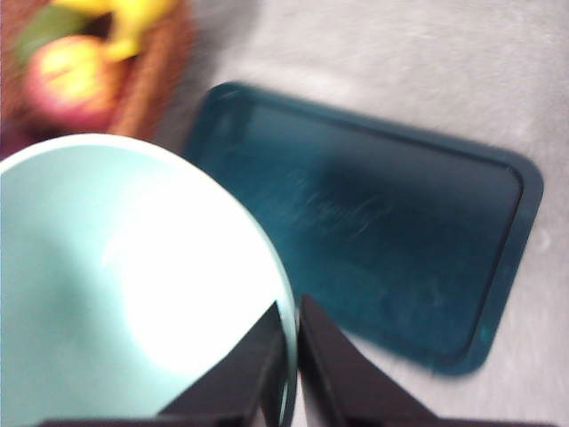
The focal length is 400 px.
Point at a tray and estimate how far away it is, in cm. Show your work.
Location: (372, 223)
Endpoints: (205, 171), (514, 276)
Apparent size = √((514 - 205)² + (276 - 171)²) = 326 px
Real size ≈ 24.3 cm
Distance from the camera = focal length · real size / apparent size = 400 · 24.3 / 326 = 29.8 cm
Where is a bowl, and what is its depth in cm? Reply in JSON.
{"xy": [124, 286], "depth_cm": 17.1}
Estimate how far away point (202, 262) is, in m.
0.16
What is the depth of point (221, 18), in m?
0.36
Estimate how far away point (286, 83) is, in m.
0.34
